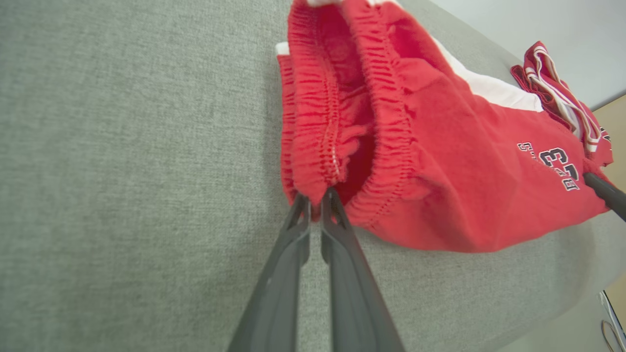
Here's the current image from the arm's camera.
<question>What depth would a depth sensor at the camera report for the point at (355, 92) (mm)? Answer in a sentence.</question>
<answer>The point at (355, 92) lies at roughly 94mm from the camera.</answer>
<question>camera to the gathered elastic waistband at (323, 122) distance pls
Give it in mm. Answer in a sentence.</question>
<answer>The distance between the lens and the gathered elastic waistband at (323, 122) is 90mm.</answer>
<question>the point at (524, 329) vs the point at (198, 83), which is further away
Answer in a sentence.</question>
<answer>Between the point at (524, 329) and the point at (198, 83), the object deeper in the scene is the point at (524, 329).</answer>
